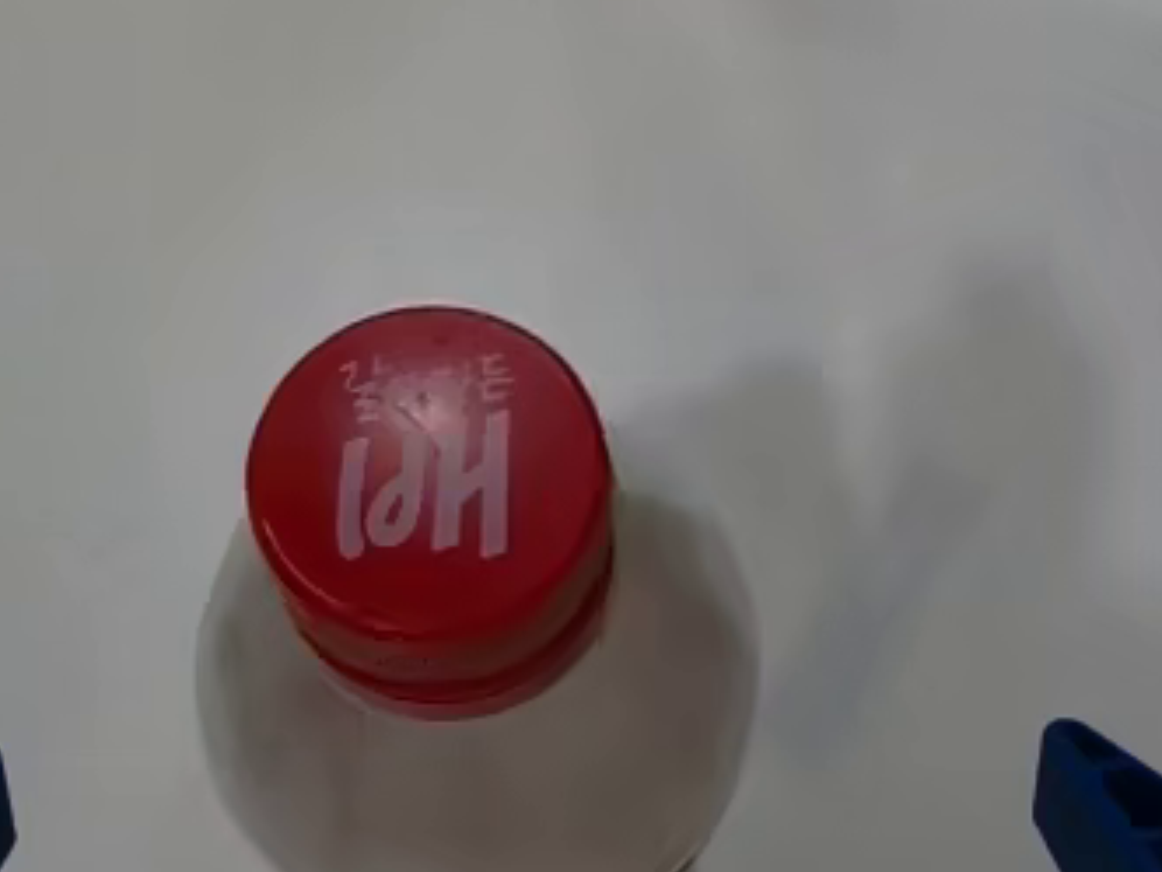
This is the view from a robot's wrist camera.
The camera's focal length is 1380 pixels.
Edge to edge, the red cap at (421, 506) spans 0.029 m.
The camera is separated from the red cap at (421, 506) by 0.110 m.
